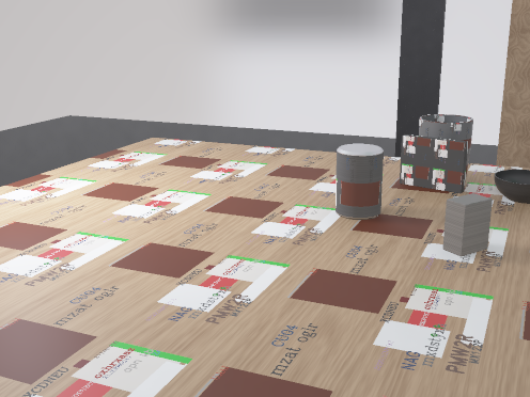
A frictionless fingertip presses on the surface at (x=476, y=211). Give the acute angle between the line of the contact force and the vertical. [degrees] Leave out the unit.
90
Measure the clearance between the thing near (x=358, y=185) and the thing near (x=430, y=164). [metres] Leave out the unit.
0.171
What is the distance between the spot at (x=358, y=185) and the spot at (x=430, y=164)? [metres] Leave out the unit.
0.241
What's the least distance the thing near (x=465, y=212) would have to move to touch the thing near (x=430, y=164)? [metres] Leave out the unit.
0.254
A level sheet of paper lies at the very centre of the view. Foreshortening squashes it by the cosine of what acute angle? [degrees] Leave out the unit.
73
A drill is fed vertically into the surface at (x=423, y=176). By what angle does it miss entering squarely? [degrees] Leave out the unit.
90
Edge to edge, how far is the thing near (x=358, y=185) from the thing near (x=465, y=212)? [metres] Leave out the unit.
0.154
